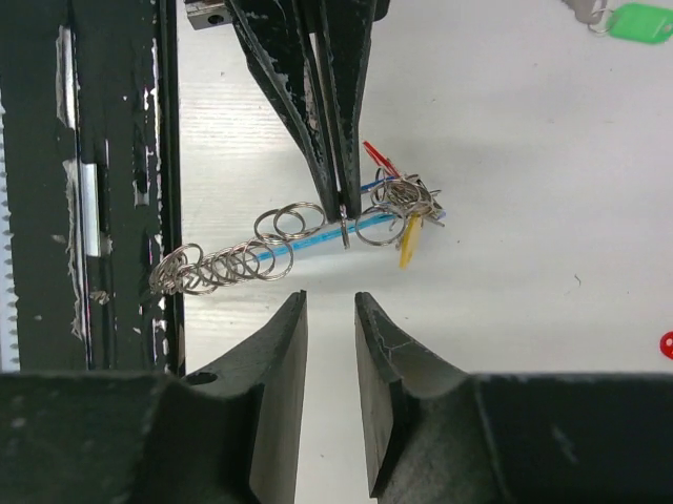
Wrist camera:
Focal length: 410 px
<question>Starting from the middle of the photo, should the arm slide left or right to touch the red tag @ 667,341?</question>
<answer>right</answer>
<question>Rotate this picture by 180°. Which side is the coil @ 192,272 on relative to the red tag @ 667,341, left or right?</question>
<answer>right</answer>
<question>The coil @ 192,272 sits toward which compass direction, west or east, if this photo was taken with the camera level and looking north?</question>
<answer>west</answer>
